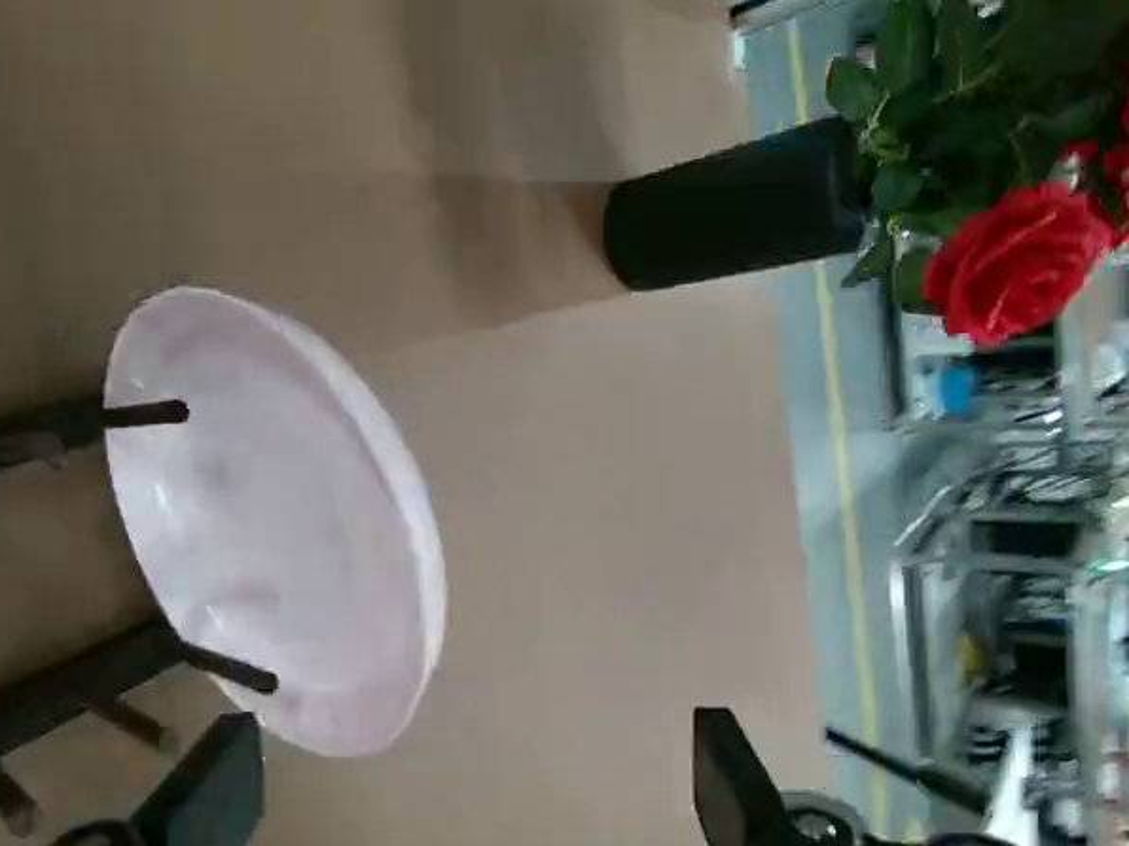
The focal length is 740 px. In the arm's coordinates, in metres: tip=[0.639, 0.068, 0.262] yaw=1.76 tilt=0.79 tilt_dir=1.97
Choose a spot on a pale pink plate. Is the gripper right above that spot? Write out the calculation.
Pale pink plate: at (277, 521)
Going straight down, the gripper lands at: (121, 591)
Offset right in the picture ≈ 0.030 m
Offset up in the picture ≈ 0.034 m
Picture right, in the arm's axes = (cos(yaw), sin(yaw)) = (cos(1.76), sin(1.76)) = (-0.188, 0.982)
Picture up, in the arm's axes = (-sin(yaw), cos(yaw)) = (-0.982, -0.188)
Move = offset right * picture right + offset up * picture up = 0.030 * (-0.188, 0.982) + 0.034 * (-0.982, -0.188) = (-0.039, 0.023) m
Goal = tip + move = (0.639, 0.068) + (-0.039, 0.023) = (0.600, 0.091) m
Length of the move = sqrt((-0.039)^2 + 0.023^2) = 0.045 m
Lined up (within 0.02 m)? 0.045 >= 0.02, so no
